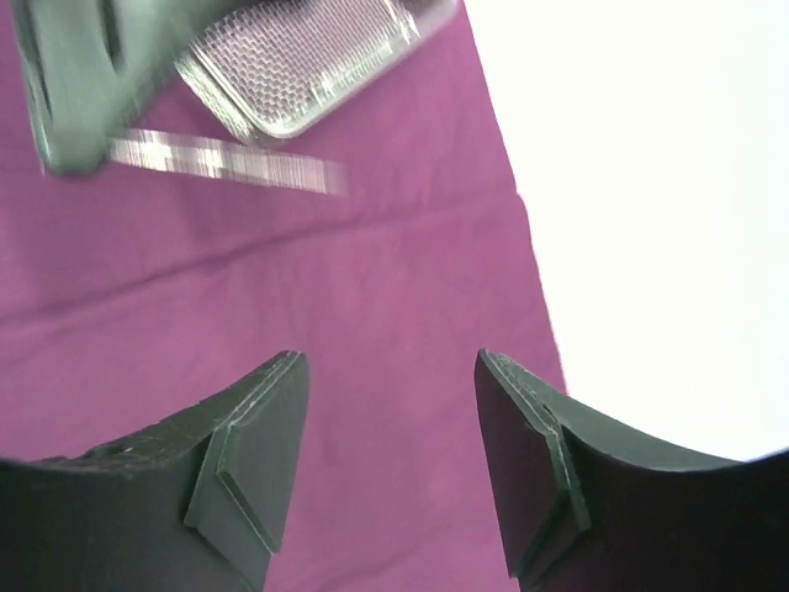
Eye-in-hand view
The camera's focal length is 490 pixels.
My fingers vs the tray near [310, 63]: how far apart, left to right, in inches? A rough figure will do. Probably 3 in left.
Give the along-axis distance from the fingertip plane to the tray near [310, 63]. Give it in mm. Around 352 mm forward.
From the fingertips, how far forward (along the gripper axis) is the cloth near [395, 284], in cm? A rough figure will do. 22 cm in the pointing direction.
